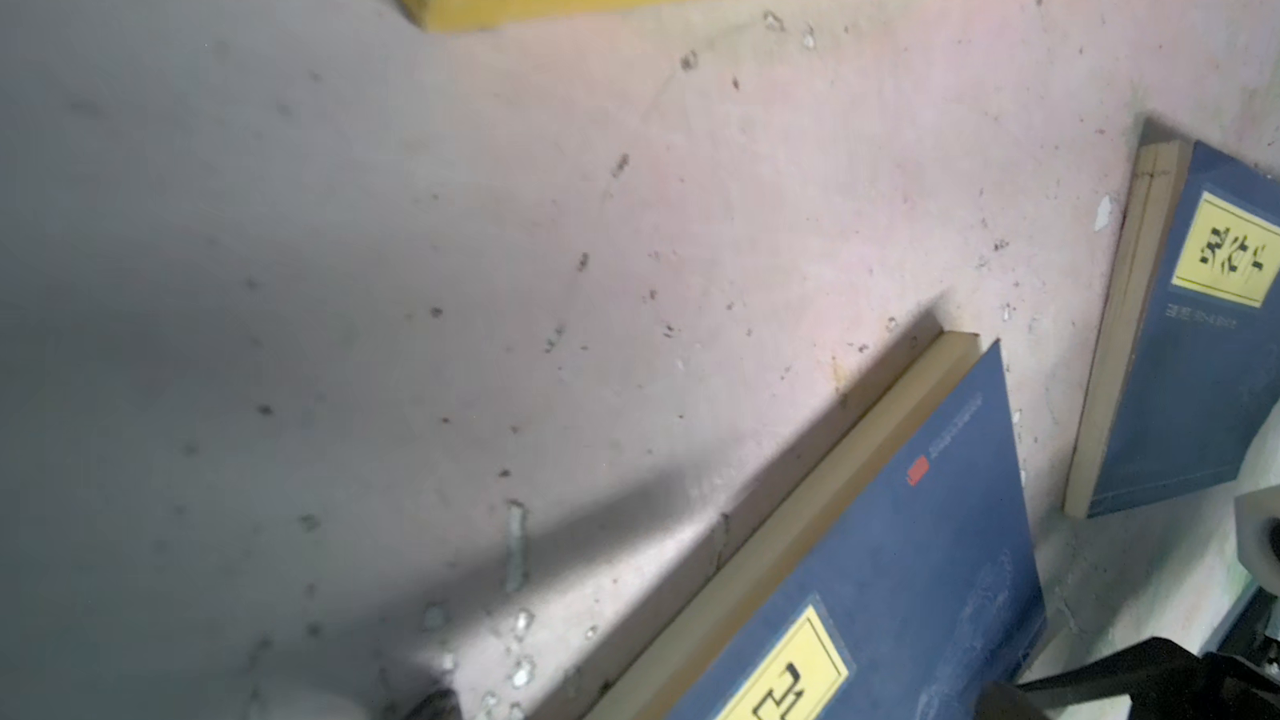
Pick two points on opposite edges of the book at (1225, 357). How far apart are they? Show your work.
True size ≈ 14.1 cm
Opposite edges: (1197, 490), (1265, 176)
Size in pixels = √((1265 - 1197)² + (490 - 176)²) = 321 px
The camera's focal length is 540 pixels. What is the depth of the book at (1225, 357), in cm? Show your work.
Depth = focal length × true size / size in pixels = 540 × 14.1 / 321 = 23.7 cm
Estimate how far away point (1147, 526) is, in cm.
26.7
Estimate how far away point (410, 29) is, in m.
0.076
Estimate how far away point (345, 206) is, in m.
0.076
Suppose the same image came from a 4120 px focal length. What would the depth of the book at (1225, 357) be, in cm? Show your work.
Depth = focal length × true size / size in pixels = 4120 × 14.1 / 321 = 181.0 cm
